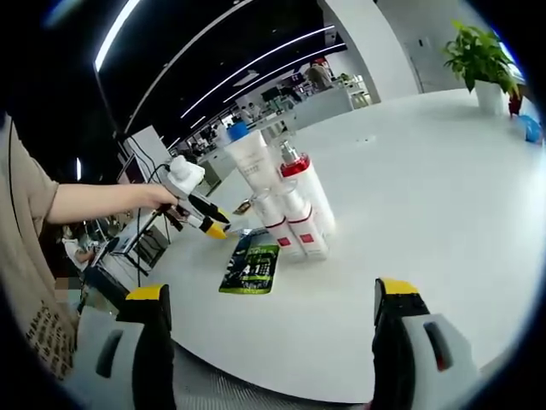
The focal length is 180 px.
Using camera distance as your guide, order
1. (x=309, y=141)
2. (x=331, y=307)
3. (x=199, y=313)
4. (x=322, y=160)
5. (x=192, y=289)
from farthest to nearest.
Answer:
(x=309, y=141) → (x=322, y=160) → (x=192, y=289) → (x=199, y=313) → (x=331, y=307)

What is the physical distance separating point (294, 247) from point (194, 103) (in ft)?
16.605

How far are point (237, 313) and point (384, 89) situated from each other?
280.1 cm

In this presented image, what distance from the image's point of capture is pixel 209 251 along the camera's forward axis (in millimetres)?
412

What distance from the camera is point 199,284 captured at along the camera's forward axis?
0.325m

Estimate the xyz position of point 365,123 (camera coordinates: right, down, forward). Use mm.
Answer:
(378, -326, 602)

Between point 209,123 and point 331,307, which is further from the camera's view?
point 209,123

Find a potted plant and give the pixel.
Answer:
(478, 51)

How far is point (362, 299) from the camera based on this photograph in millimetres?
161

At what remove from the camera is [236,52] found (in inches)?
107.20

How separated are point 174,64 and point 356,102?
302.6cm

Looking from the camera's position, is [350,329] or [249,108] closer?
[350,329]

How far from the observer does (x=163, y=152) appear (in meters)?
3.692

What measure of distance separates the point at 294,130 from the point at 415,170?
2.152m

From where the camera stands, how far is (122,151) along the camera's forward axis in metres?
0.567

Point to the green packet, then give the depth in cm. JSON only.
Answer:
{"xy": [252, 265], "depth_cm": 29.3}

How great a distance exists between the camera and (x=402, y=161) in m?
0.306

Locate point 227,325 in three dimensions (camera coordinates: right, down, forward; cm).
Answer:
(-6.5, 17.7, 21.5)

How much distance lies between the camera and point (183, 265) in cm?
42.2
